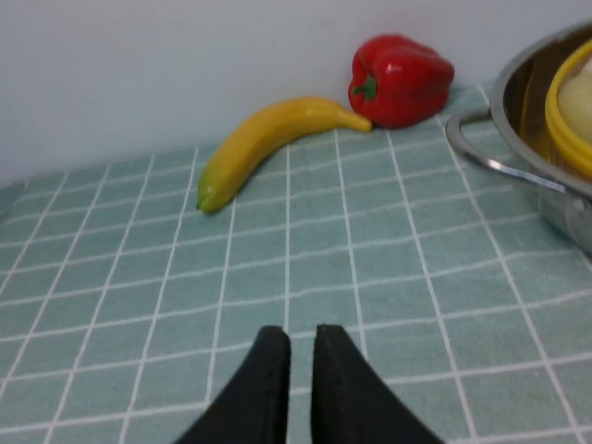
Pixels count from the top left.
Input: Looking at this photo, would you say pixel (x=2, y=377) is nearer to the camera than pixel (x=156, y=256)?
A) Yes
B) No
Output: A
Input: Based on this photo, what's the distance between pixel (x=296, y=317) and pixel (x=156, y=256)?
A) 0.29 m
B) 0.09 m
C) 0.13 m
D) 0.19 m
Output: C
Input: Can you estimate how far pixel (x=291, y=310) is from pixel (x=2, y=377)?
A) 0.18 m
B) 0.27 m
C) 0.08 m
D) 0.12 m
Output: A
Input: Tell me how far into the scene pixel (x=146, y=150) sits, measured from the camera.
A) 0.52 m
B) 0.21 m
C) 0.33 m
Output: A
Input: Depth of pixel (x=525, y=176) from the viewer?
A) 0.11 m
B) 0.49 m
C) 0.30 m
D) 0.18 m
Output: C
